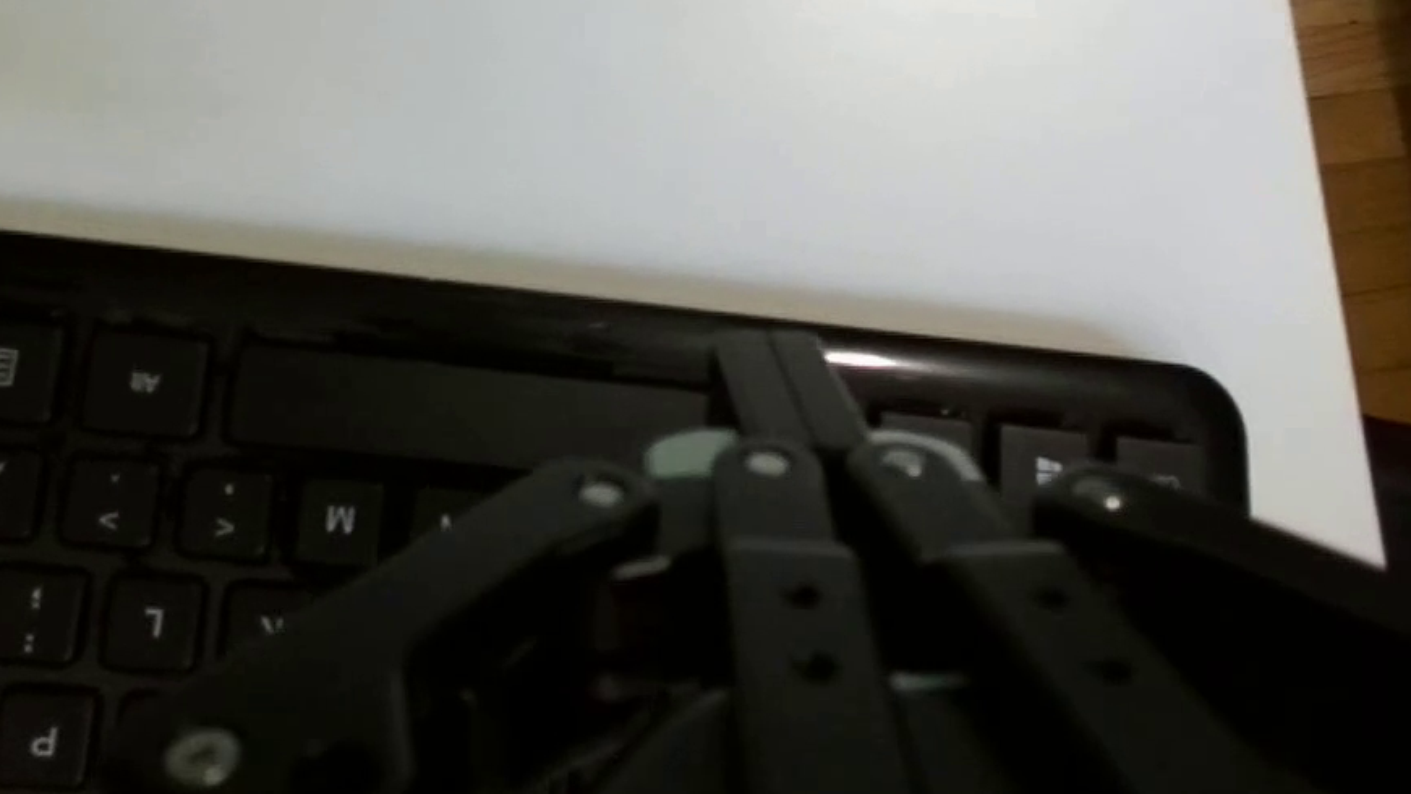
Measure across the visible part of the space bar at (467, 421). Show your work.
Real size ≈ 1.7 cm
Edges: (463, 464), (472, 368)
Size in pixels = √((472 − 463)² + (464 − 368)²) = 96 px
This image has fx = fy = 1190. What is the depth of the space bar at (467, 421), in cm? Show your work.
Distance from the camera = focal length × real size ÷ size in pixels = 1190 × 1.7 ÷ 96 = 21.1 cm
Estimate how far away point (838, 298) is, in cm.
23.8
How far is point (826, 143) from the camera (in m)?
0.24
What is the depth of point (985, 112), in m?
0.25
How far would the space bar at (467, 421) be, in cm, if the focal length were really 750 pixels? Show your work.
Distance from the camera = focal length × real size ÷ size in pixels = 750 × 1.7 ÷ 96 = 13.3 cm
